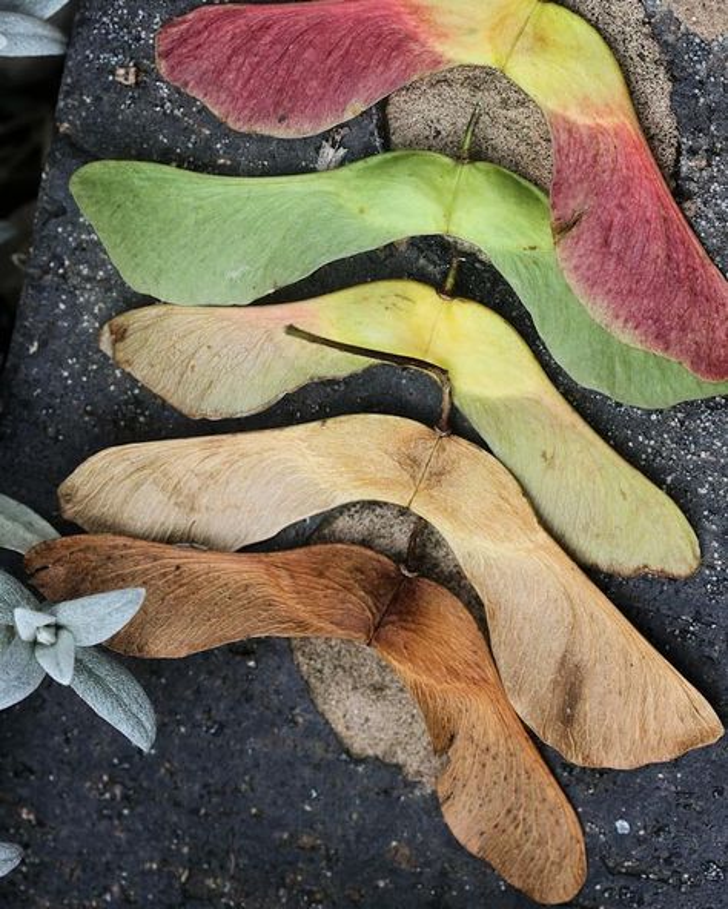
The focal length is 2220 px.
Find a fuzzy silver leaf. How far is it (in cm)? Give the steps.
Location: (114, 696)
Opposite edges: (77, 651), (152, 743)
Size in the image = sqrt((152 - 77)^2 + (743 - 651)^2) = 119 px
Actual size ≈ 1.3 cm
Depth = focal length * actual size / size in the image = 2220 * 1.3 / 119 = 24.3 cm
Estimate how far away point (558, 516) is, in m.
0.245
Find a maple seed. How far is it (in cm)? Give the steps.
Location: (483, 535)
Opposite edges: (105, 452), (718, 719)
Size in the image = sqrt((718 - 105)^2 + (719 - 452)^2) = 669 px
Actual size ≈ 7.5 cm
Depth = focal length * actual size / size in the image = 2220 * 7.5 / 669 = 24.9 cm
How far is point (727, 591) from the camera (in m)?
0.251
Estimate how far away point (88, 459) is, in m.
0.255
